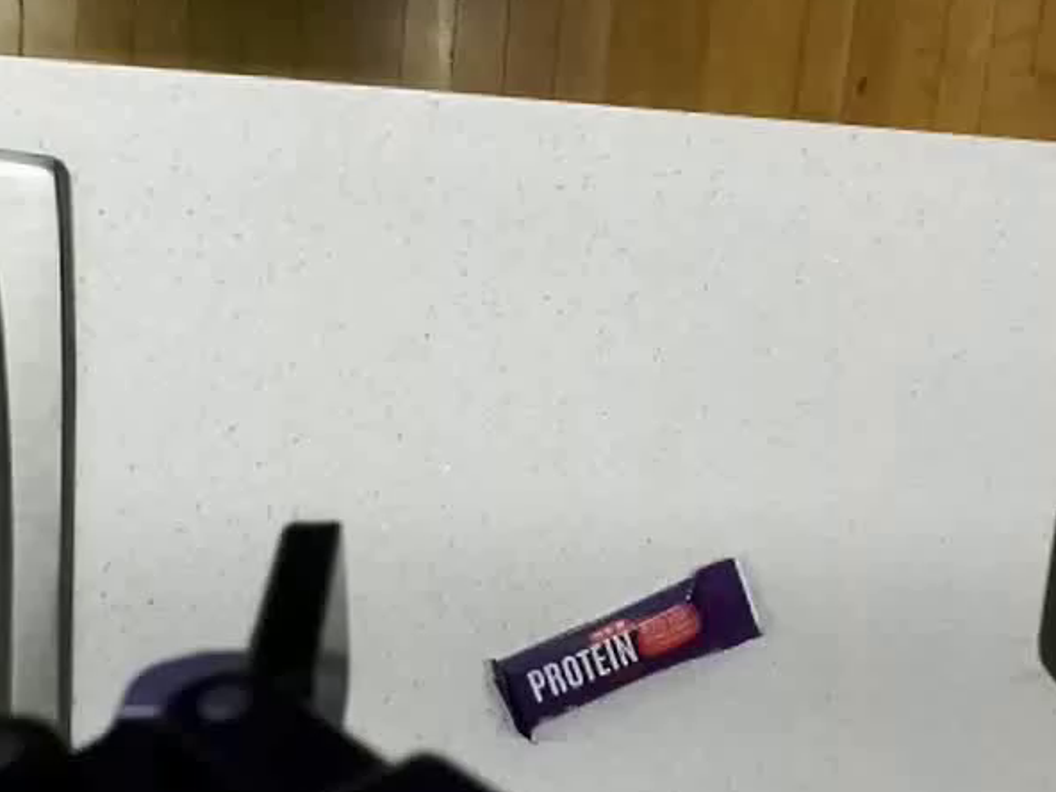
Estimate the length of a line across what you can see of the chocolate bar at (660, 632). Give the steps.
Actual span ≈ 13.9 cm
Endpoints: (504, 702), (748, 593)
Span in pixels = √((748 - 504)² + (702 - 593)²) = 267 px
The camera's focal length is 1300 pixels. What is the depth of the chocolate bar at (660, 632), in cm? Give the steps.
Distance = focal length · actual span / span in pixels = 1300 · 13.9 / 267 = 67.7 cm
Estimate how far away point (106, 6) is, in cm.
140.5
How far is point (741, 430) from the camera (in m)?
0.673
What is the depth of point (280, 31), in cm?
143.6
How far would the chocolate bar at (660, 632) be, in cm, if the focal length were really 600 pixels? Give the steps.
Distance = focal length · actual span / span in pixels = 600 · 13.9 / 267 = 31.2 cm
